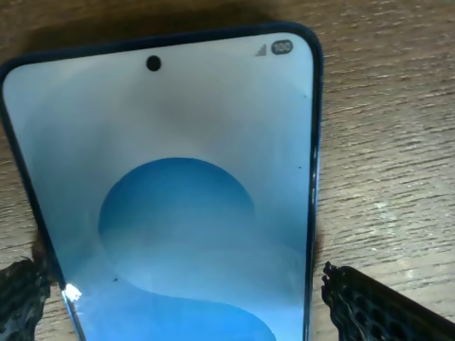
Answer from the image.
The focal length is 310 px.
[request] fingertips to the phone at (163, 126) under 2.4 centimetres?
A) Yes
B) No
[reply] B
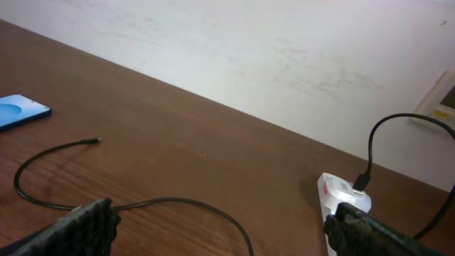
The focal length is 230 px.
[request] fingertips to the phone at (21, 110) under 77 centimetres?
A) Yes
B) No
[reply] A
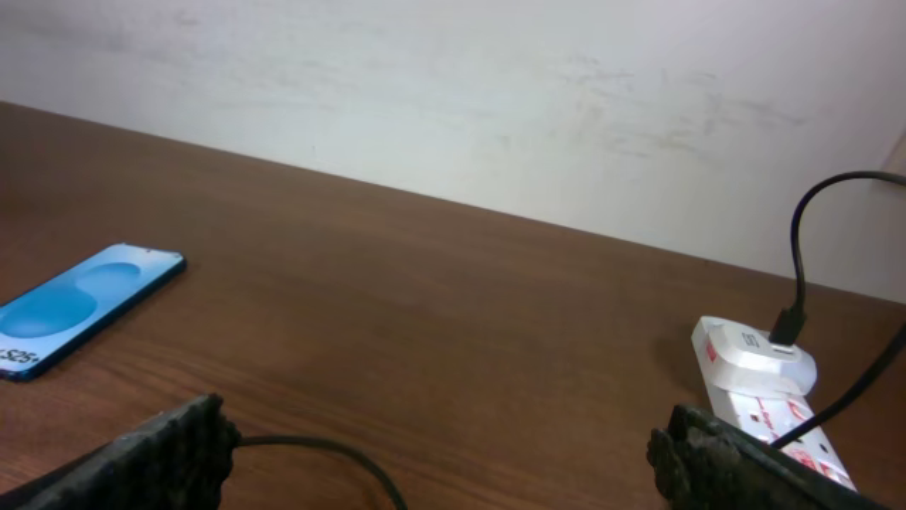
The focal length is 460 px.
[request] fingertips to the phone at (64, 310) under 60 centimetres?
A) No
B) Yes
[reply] B
